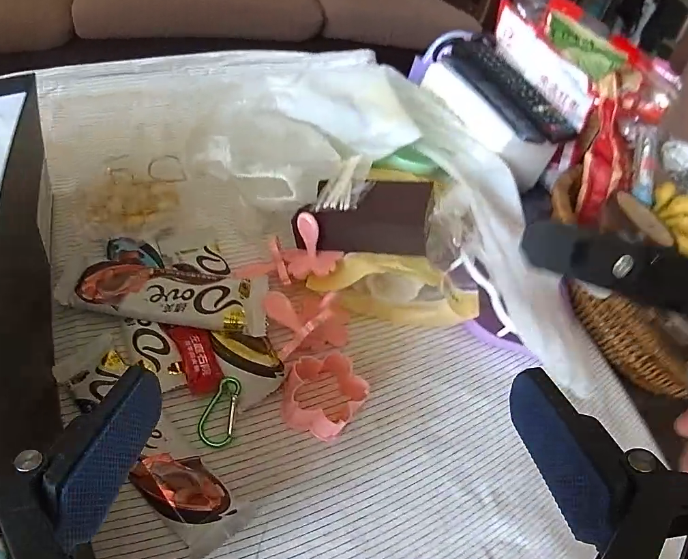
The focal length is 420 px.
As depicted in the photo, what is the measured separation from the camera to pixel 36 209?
0.738 feet

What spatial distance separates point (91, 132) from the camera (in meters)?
0.345

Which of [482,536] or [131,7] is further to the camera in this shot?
[131,7]

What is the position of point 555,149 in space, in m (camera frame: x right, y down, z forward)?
(0.251, -0.148, 0.435)

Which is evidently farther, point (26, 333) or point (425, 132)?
point (425, 132)

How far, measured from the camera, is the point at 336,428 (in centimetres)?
24.2

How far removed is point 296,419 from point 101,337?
12.9cm

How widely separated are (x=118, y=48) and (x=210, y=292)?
0.814 m

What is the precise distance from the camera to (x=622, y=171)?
38.4 centimetres

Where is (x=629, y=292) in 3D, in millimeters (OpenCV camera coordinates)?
(82, 5, 102)

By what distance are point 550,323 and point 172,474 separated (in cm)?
28.2

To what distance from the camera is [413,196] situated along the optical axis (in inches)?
12.02

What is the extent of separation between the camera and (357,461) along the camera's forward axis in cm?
24.1

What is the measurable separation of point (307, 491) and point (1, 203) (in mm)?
224

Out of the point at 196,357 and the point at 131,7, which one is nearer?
the point at 196,357

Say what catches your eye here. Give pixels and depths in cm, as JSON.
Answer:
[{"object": "striped cloth", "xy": [406, 545], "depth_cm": 21.3}, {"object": "pink flower cutter", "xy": [326, 401], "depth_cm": 25.0}, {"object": "Dove bars", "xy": [163, 290], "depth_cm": 25.3}]

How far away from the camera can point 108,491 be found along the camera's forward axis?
72mm

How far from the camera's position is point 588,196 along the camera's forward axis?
0.404m
